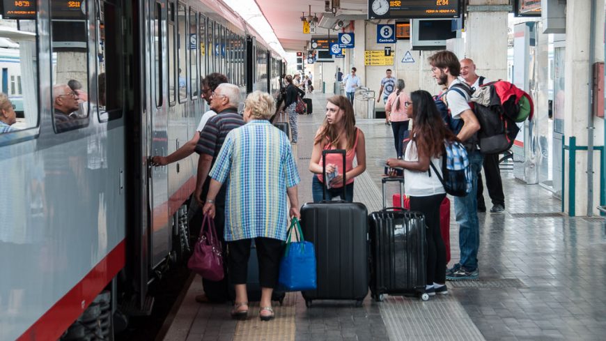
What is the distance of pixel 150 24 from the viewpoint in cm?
702

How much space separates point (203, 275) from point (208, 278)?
4cm

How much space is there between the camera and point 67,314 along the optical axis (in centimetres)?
441

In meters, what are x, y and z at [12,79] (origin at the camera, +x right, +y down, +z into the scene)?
(-1.13, -0.35, 3.60)

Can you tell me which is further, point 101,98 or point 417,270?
point 417,270

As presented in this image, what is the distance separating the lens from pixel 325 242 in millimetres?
7141

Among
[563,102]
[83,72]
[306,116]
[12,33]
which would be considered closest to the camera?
[12,33]

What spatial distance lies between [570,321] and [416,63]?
30.2m

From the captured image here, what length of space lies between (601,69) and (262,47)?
21970mm

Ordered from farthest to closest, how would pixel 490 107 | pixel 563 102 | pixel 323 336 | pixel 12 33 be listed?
1. pixel 563 102
2. pixel 490 107
3. pixel 323 336
4. pixel 12 33

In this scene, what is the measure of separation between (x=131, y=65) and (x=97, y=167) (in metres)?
1.37

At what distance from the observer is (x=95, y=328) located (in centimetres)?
539

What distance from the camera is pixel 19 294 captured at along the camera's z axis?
3572mm

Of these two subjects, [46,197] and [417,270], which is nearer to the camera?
[46,197]

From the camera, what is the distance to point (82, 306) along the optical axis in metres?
4.76

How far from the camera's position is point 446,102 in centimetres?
838

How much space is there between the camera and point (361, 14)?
132 ft

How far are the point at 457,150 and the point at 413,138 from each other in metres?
0.36

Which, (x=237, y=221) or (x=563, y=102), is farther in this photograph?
(x=563, y=102)

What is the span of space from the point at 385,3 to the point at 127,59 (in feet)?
32.2

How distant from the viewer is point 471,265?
8250 millimetres

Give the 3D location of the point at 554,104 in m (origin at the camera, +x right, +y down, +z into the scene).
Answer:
(3.71, -0.98, 13.68)

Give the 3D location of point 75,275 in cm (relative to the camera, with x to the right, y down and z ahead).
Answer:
(-113, 52, 458)
